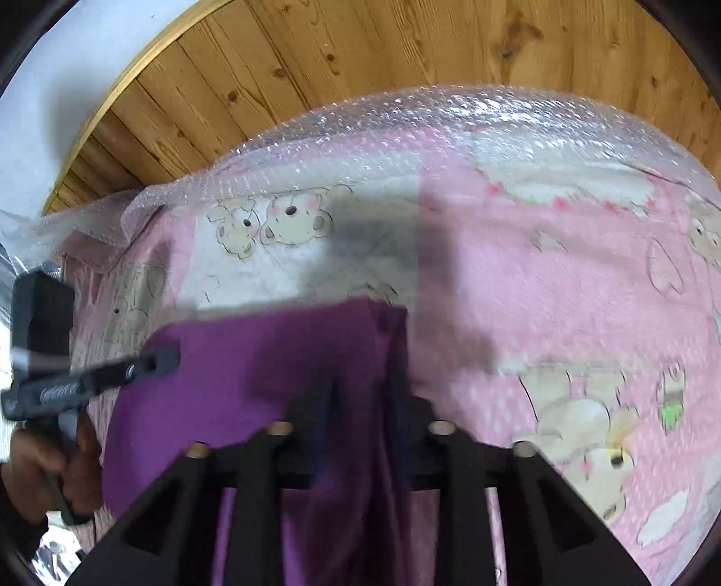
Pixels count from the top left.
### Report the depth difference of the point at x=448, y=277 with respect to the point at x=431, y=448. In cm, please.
approx. 9.5 centimetres

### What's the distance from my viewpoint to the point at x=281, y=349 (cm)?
approx. 14.2 centimetres

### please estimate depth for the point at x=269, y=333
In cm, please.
approx. 14.9 centimetres

